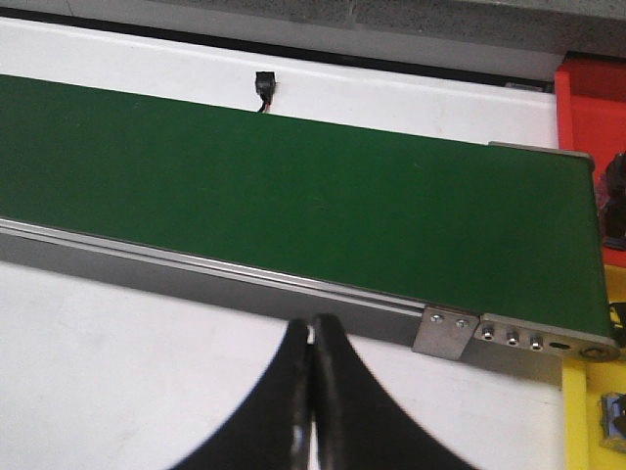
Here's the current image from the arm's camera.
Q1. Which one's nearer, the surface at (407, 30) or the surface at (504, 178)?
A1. surface at (504, 178)

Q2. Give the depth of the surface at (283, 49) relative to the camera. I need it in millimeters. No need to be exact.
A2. 570

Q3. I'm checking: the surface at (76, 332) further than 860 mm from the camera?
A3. No.

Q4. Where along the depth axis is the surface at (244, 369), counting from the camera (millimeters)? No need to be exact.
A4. 350

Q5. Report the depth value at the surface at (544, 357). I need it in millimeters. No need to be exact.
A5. 346

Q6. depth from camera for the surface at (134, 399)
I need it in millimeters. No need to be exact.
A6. 339

